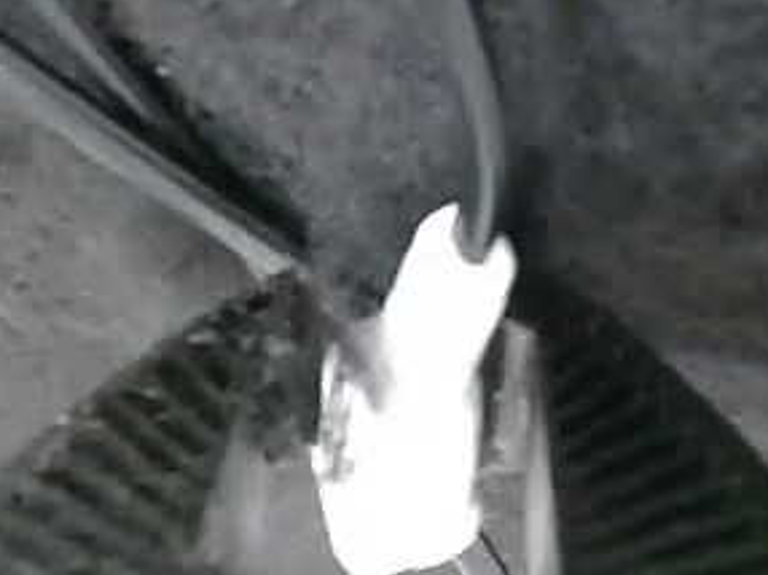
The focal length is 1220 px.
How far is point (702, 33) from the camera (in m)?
0.094
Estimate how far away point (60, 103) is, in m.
0.121
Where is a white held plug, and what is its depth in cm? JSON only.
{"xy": [414, 436], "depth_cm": 12.0}
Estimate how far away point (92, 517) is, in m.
0.094
